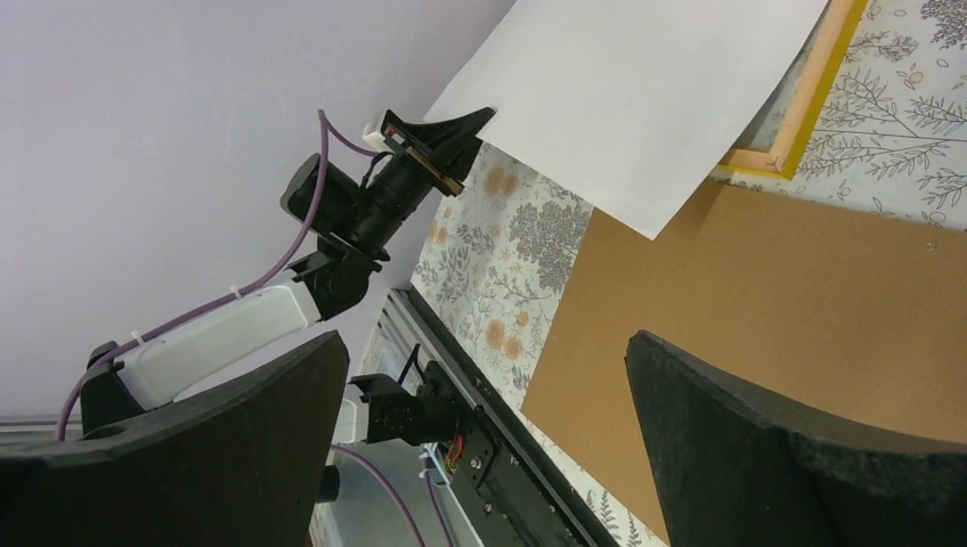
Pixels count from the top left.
Operator: What direction, left or right, puts the gripper in line with the floral cloth at (884,162)?
Robot: Right
Operator: would 5 in of forward travel leave the gripper short of the floral cloth at (884,162)
Robot: Yep
Operator: With respect to the gripper, is the white sheet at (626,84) located on the left or on the right?
Robot: Right
